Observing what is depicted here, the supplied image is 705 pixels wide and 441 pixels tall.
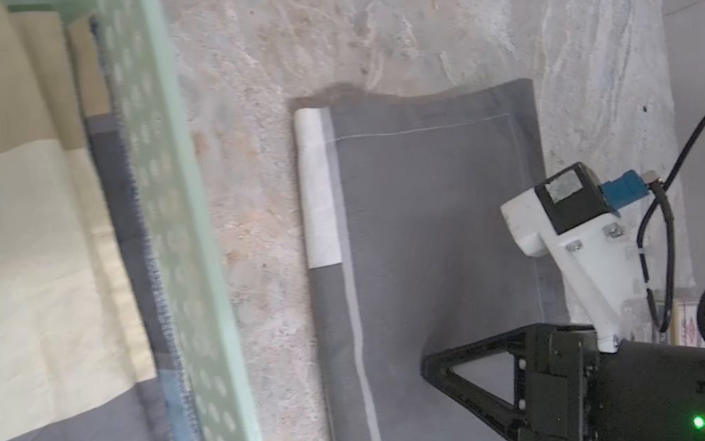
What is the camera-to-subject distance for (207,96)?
0.822 ft

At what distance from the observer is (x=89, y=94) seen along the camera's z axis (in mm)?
205

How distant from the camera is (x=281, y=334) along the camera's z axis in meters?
0.270

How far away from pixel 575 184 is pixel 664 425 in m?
0.118

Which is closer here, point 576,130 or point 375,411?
point 375,411

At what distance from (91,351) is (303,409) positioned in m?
0.128

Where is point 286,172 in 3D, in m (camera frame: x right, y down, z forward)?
(-0.041, -0.026, 0.277)

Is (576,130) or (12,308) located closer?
(12,308)

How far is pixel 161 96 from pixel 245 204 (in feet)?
0.325

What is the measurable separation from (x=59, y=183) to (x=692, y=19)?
656 millimetres

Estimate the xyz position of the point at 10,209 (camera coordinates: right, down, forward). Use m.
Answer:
(-0.150, -0.005, 0.182)

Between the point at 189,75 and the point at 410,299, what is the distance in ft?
0.639

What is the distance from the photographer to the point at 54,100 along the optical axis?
7.73 inches

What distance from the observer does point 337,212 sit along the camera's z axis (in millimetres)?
296

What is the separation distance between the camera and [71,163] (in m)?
0.198

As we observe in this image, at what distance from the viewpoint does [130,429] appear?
0.685 feet

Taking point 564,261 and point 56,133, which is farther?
point 564,261

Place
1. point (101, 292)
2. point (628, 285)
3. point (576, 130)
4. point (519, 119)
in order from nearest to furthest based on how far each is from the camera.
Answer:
point (101, 292) → point (628, 285) → point (519, 119) → point (576, 130)

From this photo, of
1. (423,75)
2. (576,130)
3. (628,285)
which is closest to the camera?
(628,285)

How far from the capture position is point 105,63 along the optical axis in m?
0.207

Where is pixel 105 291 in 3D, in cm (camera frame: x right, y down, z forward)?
(-11.8, 3.2, 20.4)

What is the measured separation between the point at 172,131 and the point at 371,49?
0.187m

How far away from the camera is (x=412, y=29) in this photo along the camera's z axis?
0.345 m
